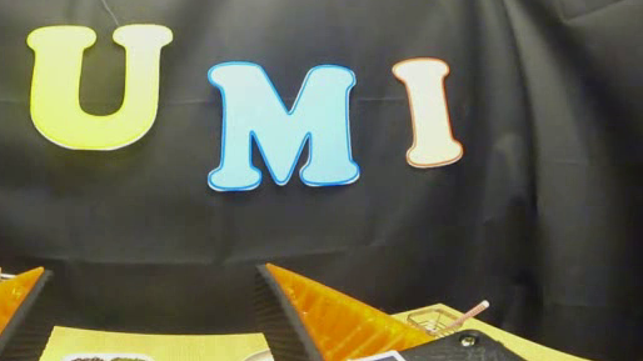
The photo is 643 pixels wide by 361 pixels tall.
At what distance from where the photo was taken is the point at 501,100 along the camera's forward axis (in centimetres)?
97.4

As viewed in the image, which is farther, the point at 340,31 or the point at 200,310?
the point at 340,31

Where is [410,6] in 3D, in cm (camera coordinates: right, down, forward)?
(26.6, -48.1, 96.4)

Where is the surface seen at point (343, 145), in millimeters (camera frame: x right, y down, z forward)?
(47, -81, 864)

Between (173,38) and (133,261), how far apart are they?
52.8cm

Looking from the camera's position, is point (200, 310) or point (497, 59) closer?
point (200, 310)

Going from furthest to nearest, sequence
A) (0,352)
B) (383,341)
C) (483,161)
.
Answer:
(483,161)
(383,341)
(0,352)

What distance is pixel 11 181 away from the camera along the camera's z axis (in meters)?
0.623

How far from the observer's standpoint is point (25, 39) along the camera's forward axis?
0.630 metres

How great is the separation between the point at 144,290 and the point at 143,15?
0.655 meters

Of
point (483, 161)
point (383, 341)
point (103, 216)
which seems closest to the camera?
point (383, 341)

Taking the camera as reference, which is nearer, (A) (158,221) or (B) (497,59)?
(A) (158,221)

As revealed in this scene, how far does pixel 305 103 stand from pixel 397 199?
0.316 metres

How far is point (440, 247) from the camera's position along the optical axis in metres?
0.958

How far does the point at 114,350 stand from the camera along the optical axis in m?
0.600

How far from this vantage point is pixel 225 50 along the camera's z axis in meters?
0.787

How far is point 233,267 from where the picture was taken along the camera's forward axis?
781 mm

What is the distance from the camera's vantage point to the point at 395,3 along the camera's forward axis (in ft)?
3.122

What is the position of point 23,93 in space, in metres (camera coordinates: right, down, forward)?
(-0.577, -0.188, 0.629)

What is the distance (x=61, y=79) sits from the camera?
2.153 feet

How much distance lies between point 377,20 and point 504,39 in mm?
393

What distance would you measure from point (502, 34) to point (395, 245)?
0.684m

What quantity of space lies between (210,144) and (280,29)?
0.331 metres
